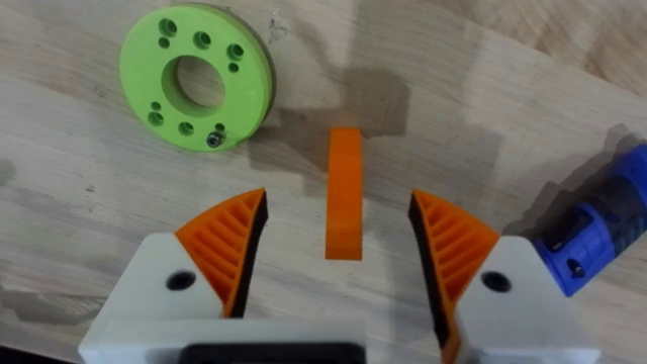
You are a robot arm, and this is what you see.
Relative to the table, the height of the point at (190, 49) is 0.020 m.
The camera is 0.236 m above the table.
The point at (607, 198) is 0.025 m above the table.
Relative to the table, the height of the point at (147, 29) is 0.020 m.
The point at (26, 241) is 0.000 m above the table.
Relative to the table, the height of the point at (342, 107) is 0.000 m.
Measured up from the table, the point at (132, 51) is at 0.020 m.
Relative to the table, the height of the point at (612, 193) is 0.024 m.
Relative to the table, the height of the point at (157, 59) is 0.020 m.
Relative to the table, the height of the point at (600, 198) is 0.022 m.
